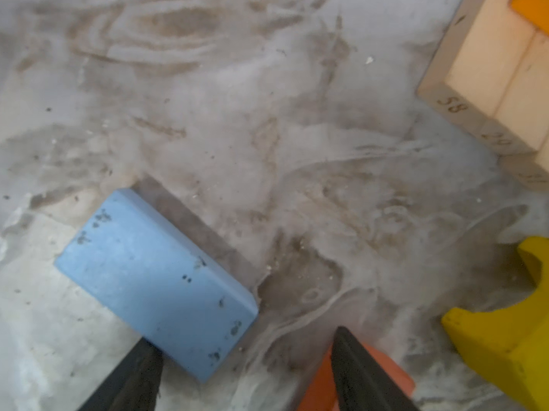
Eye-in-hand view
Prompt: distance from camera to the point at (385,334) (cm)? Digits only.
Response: 12.0

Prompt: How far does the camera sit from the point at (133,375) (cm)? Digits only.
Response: 7.0

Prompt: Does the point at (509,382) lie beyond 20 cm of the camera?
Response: No.

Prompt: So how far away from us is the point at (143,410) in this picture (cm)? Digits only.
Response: 7.8

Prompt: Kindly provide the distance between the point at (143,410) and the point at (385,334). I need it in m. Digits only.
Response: 0.098

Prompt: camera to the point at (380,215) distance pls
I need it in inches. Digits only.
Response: 4.5

